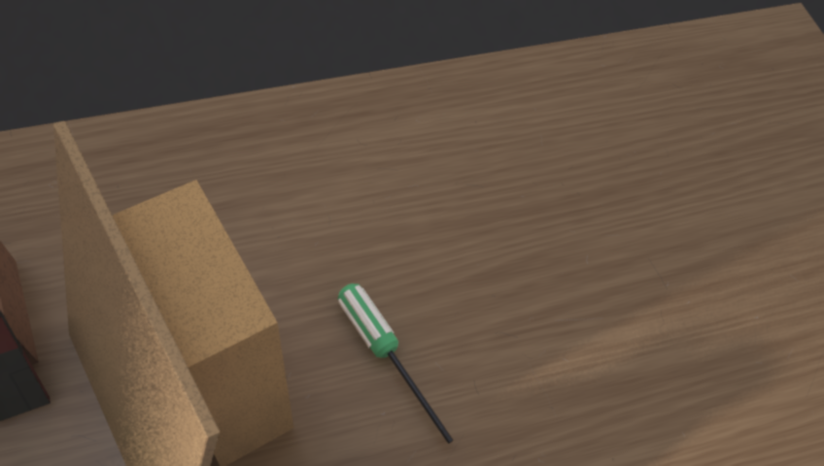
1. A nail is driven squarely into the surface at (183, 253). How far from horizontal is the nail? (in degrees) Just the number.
90
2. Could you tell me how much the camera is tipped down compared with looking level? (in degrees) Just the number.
60
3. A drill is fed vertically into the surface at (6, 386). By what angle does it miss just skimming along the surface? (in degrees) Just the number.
24
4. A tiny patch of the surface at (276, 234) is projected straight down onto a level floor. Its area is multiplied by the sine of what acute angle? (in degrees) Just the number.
90
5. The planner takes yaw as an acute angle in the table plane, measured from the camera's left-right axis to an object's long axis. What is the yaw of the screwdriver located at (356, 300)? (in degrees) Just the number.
56
